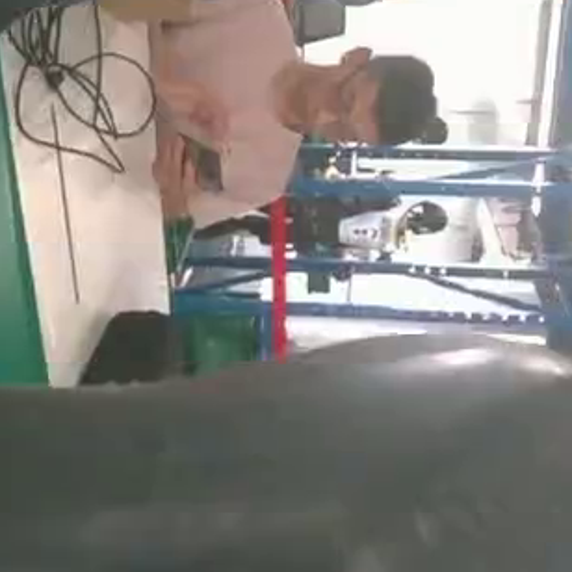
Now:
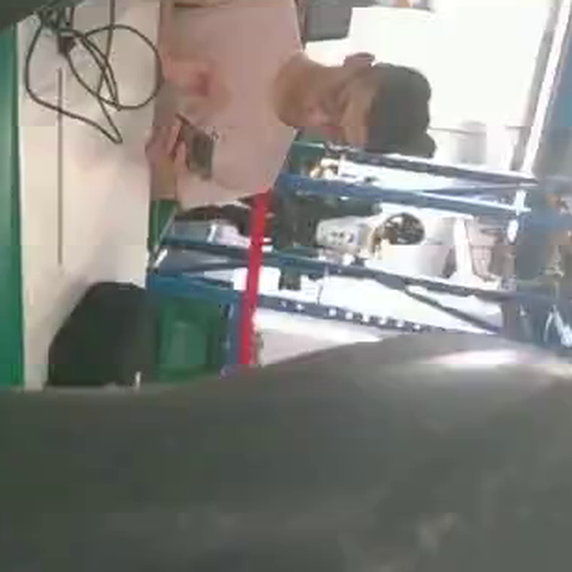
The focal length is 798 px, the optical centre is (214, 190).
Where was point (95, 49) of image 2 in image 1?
[85, 80]
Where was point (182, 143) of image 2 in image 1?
[189, 161]
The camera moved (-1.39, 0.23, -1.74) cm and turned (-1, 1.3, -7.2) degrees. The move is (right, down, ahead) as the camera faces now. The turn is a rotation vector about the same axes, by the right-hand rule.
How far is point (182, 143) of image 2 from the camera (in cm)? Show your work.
In image 1: (189, 161)
Lens distortion: small
With the camera's turn undone = (189, 161) rotated by (1, -1.3, 7.2) degrees = (176, 143)
Parallax in x = 176 - 182 = -6 px, too small to triangulate
Depth: about 145.5 cm
